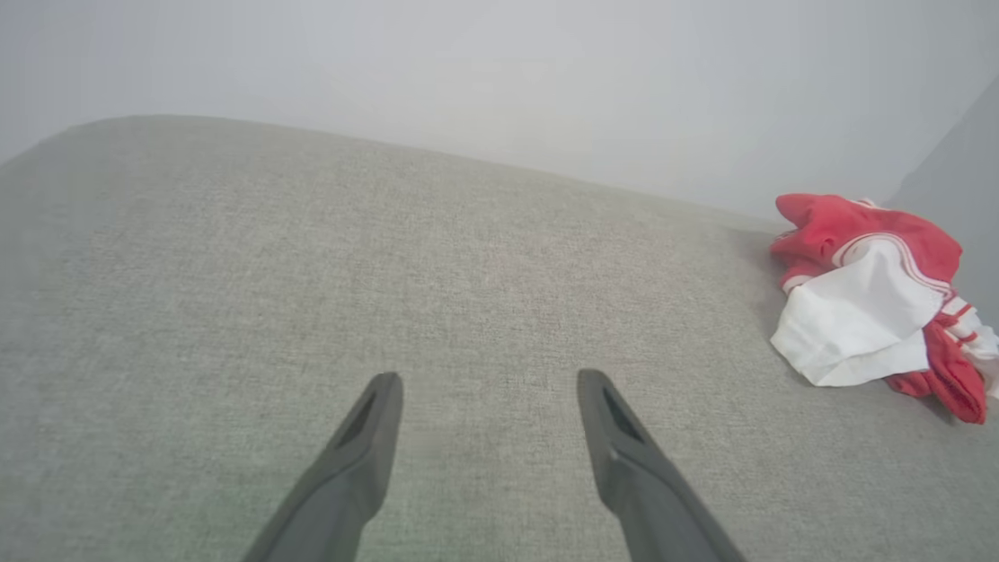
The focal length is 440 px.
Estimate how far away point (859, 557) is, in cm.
18.2
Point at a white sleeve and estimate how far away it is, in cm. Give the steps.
Location: (847, 339)
Endpoints: (819, 276), (917, 370)
Span in pixels = √((917 − 819)² + (370 − 276)²) = 136 px
True span ≈ 7.1 cm
Depth = focal length × true span ÷ span in pixels = 440 × 7.1 ÷ 136 = 23.0 cm
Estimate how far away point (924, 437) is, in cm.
23.7
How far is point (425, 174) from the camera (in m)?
0.33
